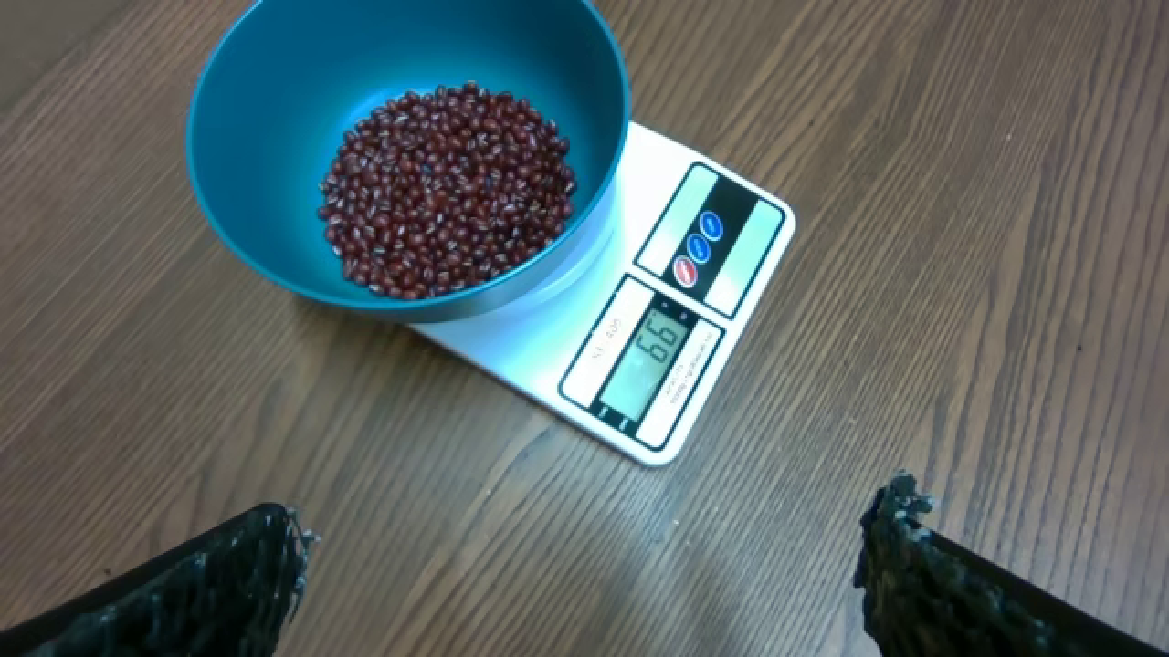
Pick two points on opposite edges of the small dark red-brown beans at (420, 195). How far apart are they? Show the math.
True span ~ 11.7 cm
Edge pixels: (325, 228), (567, 147)
Span in the image = sqrt((567 - 325)**2 + (228 - 147)**2) = 255 px
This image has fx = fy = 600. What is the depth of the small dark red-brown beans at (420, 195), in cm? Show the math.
Depth = focal length * true span / span in the image = 600 * 11.7 / 255 = 27.5 cm
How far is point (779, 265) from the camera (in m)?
0.310
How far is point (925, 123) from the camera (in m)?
0.337
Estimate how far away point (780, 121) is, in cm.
33.9
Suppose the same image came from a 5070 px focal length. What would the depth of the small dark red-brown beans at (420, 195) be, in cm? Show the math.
Depth = focal length * true span / span in the image = 5070 * 11.7 / 255 = 232.6 cm
